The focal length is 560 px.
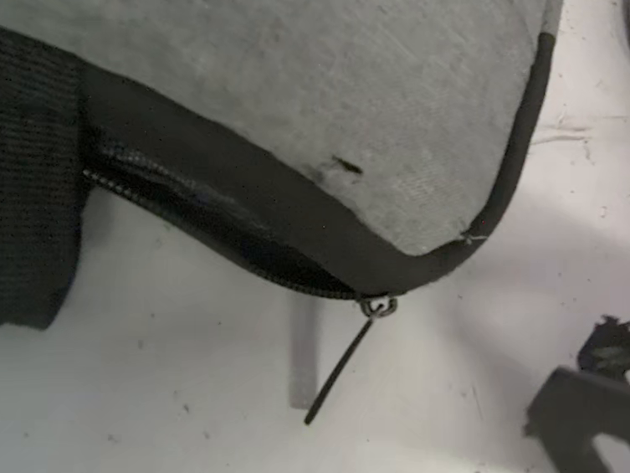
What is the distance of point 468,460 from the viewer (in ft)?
0.552

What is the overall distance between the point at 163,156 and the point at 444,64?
6.8 cm

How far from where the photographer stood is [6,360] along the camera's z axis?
13.0 cm

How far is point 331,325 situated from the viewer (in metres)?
0.159

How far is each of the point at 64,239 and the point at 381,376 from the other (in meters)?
0.089

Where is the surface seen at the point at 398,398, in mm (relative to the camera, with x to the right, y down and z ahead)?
(26, 45, 162)

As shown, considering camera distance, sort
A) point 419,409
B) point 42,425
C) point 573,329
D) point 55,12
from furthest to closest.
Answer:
1. point 573,329
2. point 419,409
3. point 42,425
4. point 55,12

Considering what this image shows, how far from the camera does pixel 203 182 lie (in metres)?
0.123

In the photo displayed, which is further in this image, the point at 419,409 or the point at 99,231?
the point at 419,409

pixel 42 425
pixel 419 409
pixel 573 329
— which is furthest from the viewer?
pixel 573 329

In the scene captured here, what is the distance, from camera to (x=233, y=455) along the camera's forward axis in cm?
14.4

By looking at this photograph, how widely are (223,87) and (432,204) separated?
5.3 cm

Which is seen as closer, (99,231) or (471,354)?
(99,231)

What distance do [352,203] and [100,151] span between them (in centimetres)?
5.3

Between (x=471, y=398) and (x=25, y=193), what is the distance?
13.1 centimetres

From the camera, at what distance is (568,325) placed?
190mm

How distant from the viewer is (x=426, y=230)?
13.4 cm

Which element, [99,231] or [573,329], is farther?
[573,329]

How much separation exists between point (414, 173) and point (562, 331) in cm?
9.8

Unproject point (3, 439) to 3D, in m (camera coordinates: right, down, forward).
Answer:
(-0.065, 0.041, 0.128)

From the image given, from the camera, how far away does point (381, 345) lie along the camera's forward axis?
0.163 metres

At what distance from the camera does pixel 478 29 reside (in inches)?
5.60

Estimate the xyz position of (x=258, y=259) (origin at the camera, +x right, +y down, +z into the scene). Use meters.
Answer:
(-0.013, 0.006, 0.138)
